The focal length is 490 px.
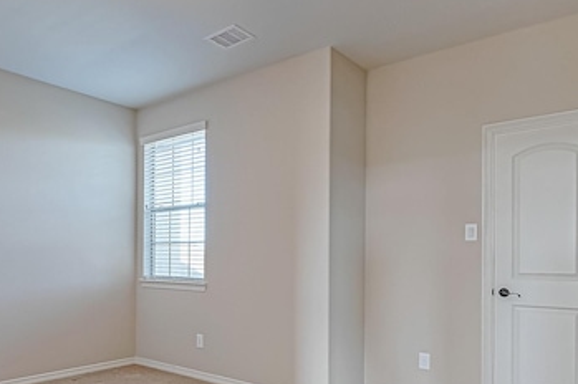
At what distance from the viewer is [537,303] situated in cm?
354

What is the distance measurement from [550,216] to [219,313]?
2.55m

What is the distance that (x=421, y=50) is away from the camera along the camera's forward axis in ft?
13.3

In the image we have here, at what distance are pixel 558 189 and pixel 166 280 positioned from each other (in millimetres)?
3226

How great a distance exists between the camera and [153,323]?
15.5 ft

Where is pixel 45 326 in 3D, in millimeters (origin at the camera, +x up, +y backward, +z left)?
(-1186, -3981, 2156)

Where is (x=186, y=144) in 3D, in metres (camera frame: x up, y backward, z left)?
(0.45, -4.75, 1.01)

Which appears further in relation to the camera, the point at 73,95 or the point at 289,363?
the point at 73,95

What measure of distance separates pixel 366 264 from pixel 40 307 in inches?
112

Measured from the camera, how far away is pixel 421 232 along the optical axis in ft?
13.1

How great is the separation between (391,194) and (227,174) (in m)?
1.37

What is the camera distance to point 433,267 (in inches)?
154

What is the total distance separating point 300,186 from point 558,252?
1741mm

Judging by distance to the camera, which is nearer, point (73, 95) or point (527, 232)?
point (527, 232)

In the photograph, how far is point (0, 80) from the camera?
12.8 feet

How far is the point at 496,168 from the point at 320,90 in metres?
1.34

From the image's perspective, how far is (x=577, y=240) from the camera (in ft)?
11.4

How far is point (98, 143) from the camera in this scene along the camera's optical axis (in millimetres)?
4696

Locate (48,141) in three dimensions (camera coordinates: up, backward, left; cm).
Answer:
(47, -424, 217)

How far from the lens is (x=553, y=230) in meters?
3.55

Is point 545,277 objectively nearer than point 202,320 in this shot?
Yes
